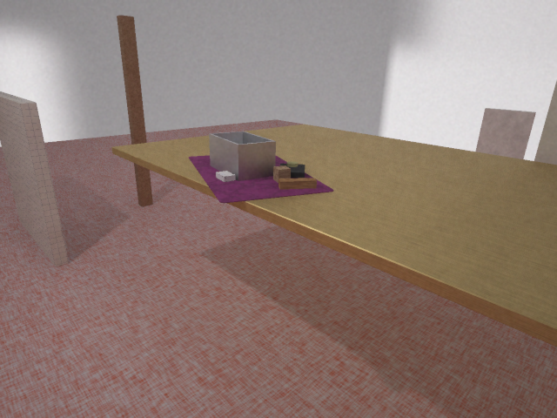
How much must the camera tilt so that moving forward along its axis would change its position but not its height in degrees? About 21 degrees
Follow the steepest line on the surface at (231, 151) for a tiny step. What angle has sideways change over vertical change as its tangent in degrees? About 0 degrees
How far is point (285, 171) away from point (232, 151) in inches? About 6 inches
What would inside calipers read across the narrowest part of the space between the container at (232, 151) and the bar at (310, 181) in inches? About 4 inches
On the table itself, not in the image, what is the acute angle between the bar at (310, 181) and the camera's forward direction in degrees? About 79 degrees
